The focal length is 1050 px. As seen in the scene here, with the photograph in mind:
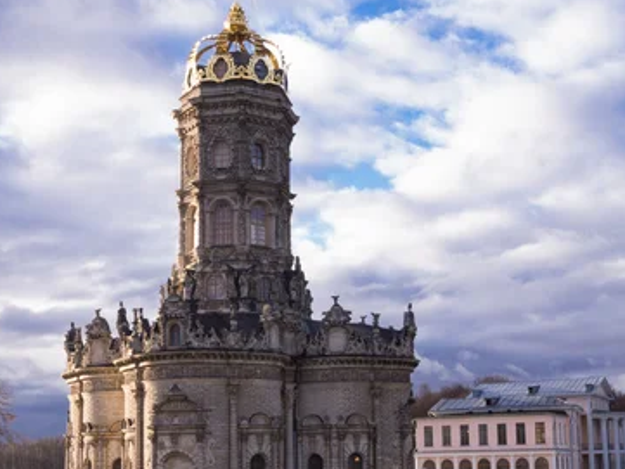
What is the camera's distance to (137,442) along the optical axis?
47704mm

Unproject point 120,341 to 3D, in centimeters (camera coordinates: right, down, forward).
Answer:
(-964, 539, 5289)

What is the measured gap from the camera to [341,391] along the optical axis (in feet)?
169

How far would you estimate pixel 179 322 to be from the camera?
48.0 meters

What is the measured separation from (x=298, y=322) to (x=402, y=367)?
5.76 meters

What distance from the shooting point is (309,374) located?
51.9 metres

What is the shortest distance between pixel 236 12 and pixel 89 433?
78.3 ft

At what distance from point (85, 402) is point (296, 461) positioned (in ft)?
38.3

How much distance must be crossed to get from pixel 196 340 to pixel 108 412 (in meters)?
8.86

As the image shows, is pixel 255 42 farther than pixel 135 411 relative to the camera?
Yes

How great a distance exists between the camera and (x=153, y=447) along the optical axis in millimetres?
46709

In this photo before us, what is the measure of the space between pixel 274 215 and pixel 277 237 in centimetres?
121

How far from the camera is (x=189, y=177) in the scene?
2248 inches

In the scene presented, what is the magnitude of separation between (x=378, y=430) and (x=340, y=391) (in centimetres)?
266

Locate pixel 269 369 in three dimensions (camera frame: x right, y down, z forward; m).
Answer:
(-2.02, 6.30, 48.95)

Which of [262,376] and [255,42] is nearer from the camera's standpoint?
[262,376]

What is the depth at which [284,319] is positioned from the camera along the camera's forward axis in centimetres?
5099

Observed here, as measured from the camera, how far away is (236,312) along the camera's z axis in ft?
170

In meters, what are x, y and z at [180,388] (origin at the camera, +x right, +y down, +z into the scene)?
(-5.93, 6.95, 47.34)

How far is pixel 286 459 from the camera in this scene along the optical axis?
49692 mm
